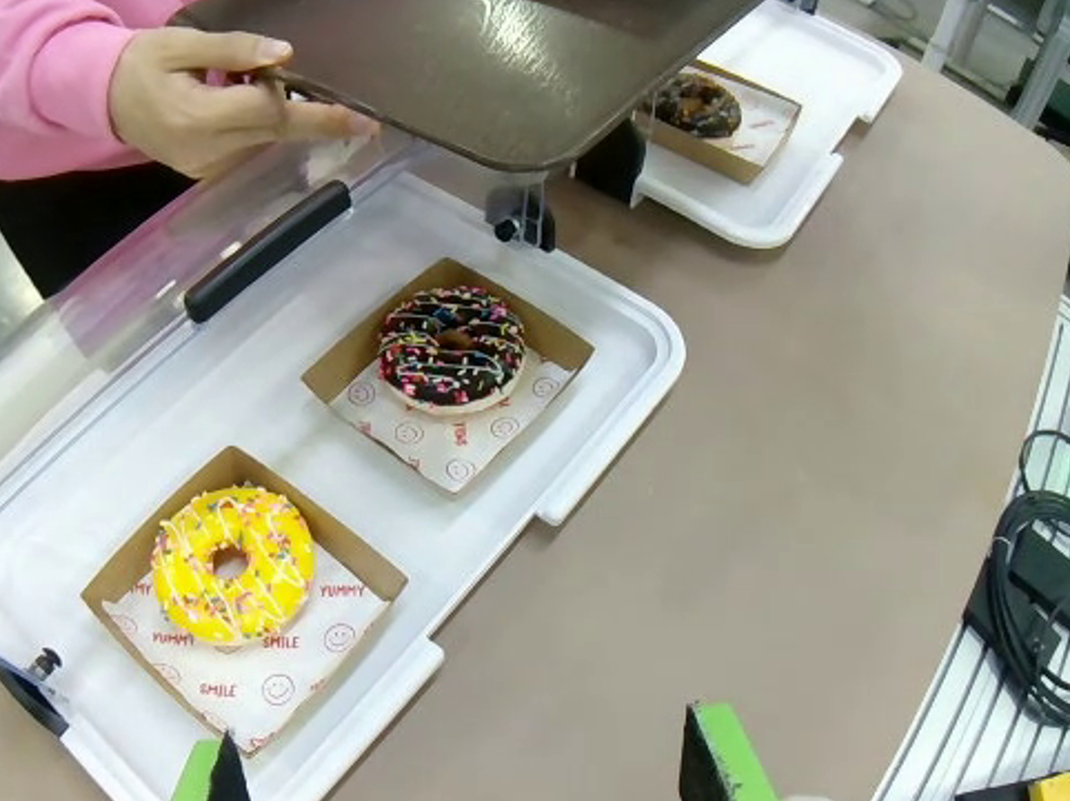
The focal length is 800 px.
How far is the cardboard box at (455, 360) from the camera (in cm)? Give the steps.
Actual size: about 13.7 cm
Edges: (376, 440), (519, 297)
Apparent size = sqrt((519 - 376)^2 + (440 - 297)^2) = 202 px
Depth = focal length * actual size / apparent size = 800 * 13.7 / 202 = 54.3 cm
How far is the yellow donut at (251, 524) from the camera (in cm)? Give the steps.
Actual size: about 9.3 cm
Edges: (153, 582), (312, 551)
Apparent size = sqrt((312 - 153)^2 + (582 - 551)^2) = 162 px
Depth = focal length * actual size / apparent size = 800 * 9.3 / 162 = 45.9 cm
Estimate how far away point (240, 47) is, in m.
0.366
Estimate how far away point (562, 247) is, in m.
0.593
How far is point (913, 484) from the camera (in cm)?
49.7
